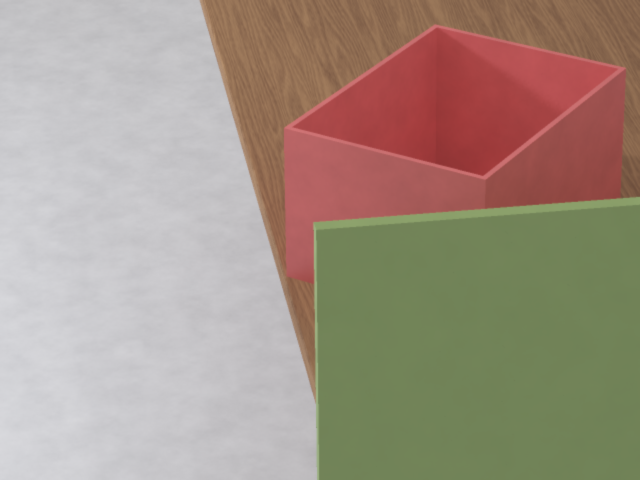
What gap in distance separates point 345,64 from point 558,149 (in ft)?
2.498

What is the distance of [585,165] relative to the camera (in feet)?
12.096

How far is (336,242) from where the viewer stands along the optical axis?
10.566 feet

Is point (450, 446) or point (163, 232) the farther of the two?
point (163, 232)

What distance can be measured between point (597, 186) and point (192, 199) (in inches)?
71.67

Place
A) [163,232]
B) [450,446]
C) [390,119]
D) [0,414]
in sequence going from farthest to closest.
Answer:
1. [163,232]
2. [0,414]
3. [390,119]
4. [450,446]

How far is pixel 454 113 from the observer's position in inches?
153.69

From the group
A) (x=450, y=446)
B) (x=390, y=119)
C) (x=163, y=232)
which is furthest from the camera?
(x=163, y=232)

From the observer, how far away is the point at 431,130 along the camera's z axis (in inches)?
154.39

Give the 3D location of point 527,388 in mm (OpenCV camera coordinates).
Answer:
(255, 182, 3354)

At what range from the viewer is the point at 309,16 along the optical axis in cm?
446.3

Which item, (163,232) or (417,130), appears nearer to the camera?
(417,130)

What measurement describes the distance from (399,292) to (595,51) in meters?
1.172

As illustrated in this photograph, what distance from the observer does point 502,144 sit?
12.732ft

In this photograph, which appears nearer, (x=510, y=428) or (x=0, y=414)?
(x=510, y=428)

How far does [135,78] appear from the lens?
5972 mm

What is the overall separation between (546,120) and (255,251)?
1.501 metres

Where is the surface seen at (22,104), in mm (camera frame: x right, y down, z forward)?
(-638, -291, 5857)

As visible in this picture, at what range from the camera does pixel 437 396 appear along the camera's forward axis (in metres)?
3.339

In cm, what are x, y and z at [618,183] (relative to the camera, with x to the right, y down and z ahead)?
(41.6, -7.9, 380.1)

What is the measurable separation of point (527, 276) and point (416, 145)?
2.121 feet

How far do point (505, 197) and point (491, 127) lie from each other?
0.403 meters

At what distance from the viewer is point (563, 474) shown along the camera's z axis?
3420mm
